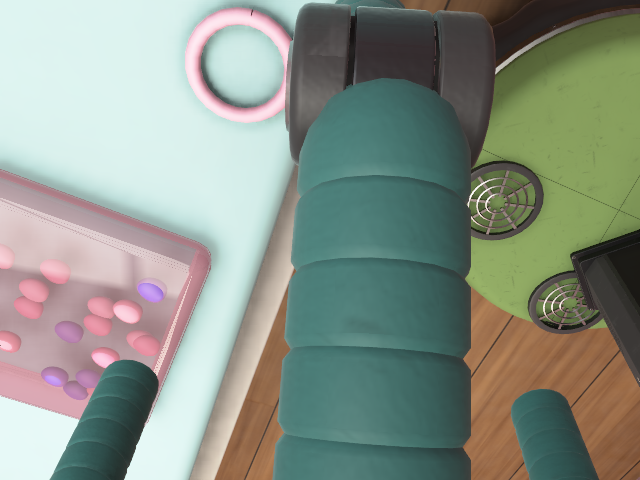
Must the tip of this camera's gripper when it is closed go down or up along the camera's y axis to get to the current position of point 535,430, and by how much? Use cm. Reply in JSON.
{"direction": "down", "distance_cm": 3.0}

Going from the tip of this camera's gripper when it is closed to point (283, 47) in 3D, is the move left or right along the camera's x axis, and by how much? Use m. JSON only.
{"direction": "left", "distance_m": 0.023}

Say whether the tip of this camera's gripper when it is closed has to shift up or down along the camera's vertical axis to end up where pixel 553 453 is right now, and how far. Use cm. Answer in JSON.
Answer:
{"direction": "down", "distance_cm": 3.3}

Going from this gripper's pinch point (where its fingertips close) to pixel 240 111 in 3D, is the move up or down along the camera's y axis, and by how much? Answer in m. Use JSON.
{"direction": "up", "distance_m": 0.079}

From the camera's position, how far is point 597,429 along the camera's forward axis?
1529 mm

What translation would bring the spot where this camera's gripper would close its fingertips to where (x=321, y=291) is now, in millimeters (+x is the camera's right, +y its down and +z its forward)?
(-5, -9, -90)

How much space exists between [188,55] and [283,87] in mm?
49

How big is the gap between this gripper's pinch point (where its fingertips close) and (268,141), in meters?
0.20

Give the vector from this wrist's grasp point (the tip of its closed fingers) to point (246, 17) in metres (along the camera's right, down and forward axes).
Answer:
(-0.040, -0.118, 0.147)

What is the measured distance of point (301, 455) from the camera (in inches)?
1.50

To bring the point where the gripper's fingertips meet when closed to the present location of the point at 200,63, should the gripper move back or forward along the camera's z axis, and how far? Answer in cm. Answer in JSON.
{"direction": "forward", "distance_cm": 16.4}

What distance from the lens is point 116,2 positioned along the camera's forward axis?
28.4 cm

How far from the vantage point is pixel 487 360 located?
1.41 m

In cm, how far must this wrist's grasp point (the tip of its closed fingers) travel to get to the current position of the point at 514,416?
5.2

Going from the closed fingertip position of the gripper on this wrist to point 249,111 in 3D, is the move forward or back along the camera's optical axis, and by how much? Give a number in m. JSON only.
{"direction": "forward", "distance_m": 0.174}

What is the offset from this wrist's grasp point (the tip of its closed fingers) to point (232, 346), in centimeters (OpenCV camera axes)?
(-6.7, 6.3, 28.8)

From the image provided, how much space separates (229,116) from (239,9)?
0.05m

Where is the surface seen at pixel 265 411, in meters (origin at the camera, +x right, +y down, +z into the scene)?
(-0.144, 0.452, 1.552)

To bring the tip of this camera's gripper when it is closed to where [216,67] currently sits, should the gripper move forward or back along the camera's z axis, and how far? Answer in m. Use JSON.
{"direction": "forward", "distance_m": 0.169}

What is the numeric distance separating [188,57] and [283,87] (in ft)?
0.16
